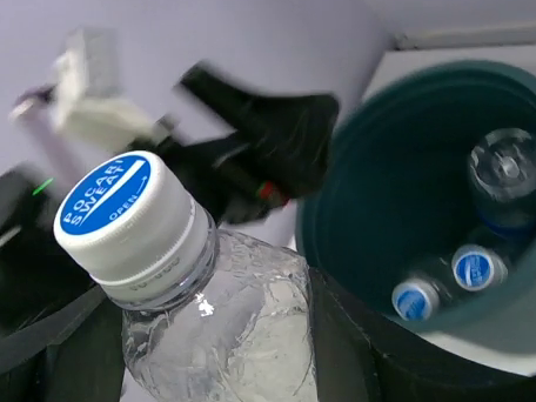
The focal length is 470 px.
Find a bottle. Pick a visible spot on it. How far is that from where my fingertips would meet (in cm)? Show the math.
Where the fingertips would meet: at (221, 280), depth ≈ 14.9 cm
Bottle: at (213, 300), depth ≈ 12.8 cm
Forward = object depth - fingertip depth = 12.8 - 14.9 = -2.1 cm
Right of the fingertips ≈ -0.1 cm
Down from the fingertips ≈ 0.3 cm
Straight-line distance = sqrt(forward^2 + right^2 + down^2) = sqrt((-2.1)^2 + (-0.1)^2 + 0.3^2) = 2.1 cm
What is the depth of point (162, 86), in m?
0.628
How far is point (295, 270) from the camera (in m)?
0.144
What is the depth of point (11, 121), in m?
0.539
